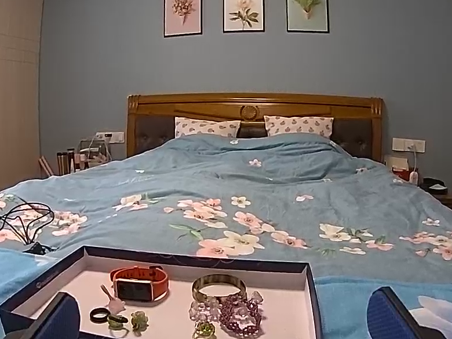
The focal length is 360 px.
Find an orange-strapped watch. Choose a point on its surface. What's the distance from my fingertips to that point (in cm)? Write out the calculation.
Where the fingertips would meet: at (224, 294), depth ~ 12.9 cm
Orange-strapped watch: at (137, 282), depth ~ 37.4 cm
Forward = object depth - fingertip depth = 37.4 - 12.9 = 24.5 cm
Right of the fingertips ~ -9.3 cm
Down from the fingertips ~ 5.8 cm
Distance = sqrt(forward**2 + right**2 + down**2) = sqrt(24.5**2 + (-9.3)**2 + 5.8**2) = 26.8 cm
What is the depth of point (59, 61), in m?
2.647
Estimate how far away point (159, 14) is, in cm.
240.1
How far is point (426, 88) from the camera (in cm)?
212.2
